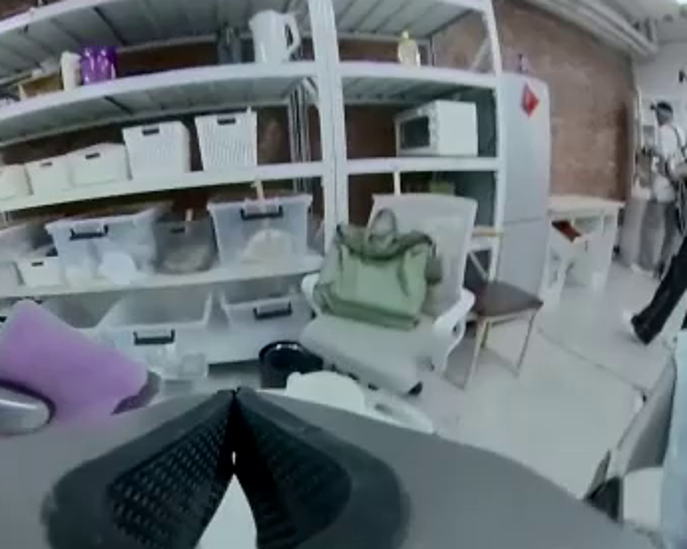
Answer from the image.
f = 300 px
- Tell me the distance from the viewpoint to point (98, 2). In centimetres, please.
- 65.2 centimetres
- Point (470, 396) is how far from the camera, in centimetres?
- 151.9 centimetres
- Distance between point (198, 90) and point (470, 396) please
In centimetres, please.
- 197.1 centimetres
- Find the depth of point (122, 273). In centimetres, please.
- 98.4 centimetres
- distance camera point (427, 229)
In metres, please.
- 1.267 metres
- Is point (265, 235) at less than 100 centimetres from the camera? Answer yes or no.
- no
